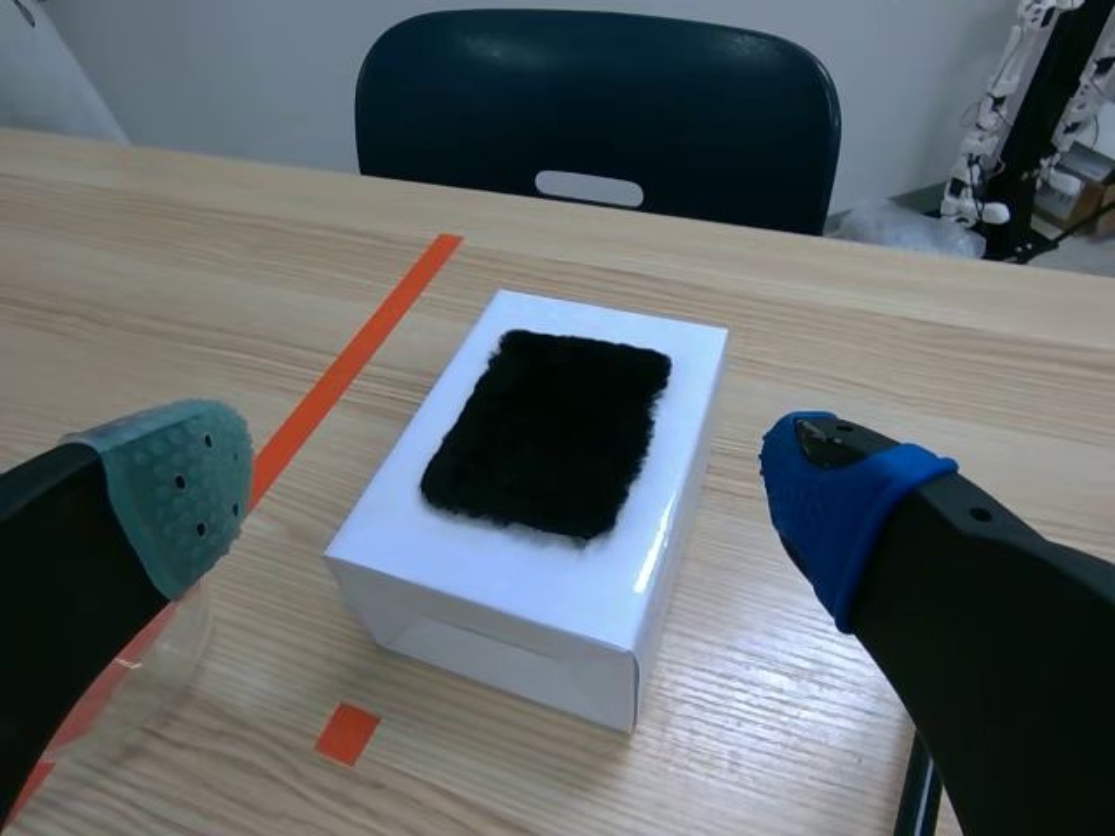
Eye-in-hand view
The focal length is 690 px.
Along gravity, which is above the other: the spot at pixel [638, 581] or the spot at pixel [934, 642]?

spot at pixel [934, 642]

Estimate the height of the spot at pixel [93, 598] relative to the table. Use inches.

8.0

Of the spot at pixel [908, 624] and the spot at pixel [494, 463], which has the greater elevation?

spot at pixel [908, 624]

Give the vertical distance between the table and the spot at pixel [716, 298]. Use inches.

0.0

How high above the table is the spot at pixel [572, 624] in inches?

3.1

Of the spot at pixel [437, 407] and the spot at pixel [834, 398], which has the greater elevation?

spot at pixel [437, 407]

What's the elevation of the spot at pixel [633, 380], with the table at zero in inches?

3.3

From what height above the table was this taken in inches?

11.1

